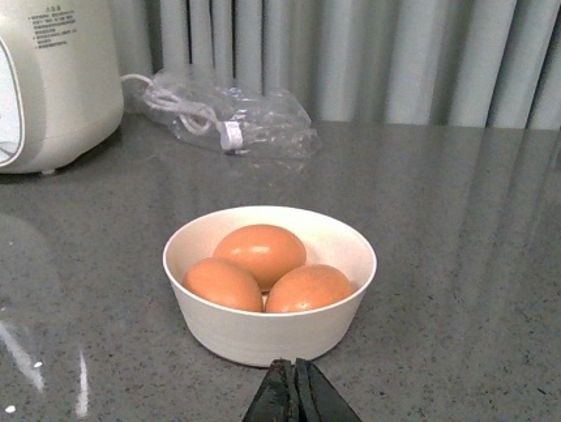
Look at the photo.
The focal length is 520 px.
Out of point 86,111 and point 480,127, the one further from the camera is point 480,127.
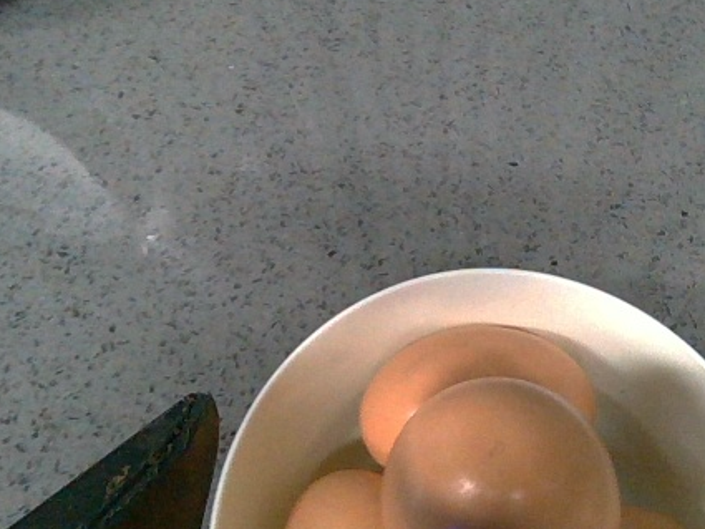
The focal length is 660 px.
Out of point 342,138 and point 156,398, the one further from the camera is point 342,138.
